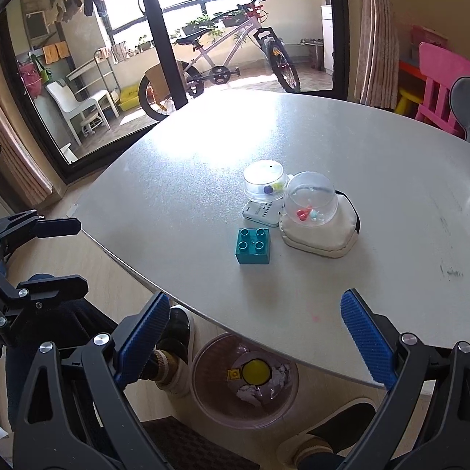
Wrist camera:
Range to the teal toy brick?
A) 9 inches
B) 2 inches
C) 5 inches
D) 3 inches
A
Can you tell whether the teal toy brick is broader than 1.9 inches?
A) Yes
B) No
B
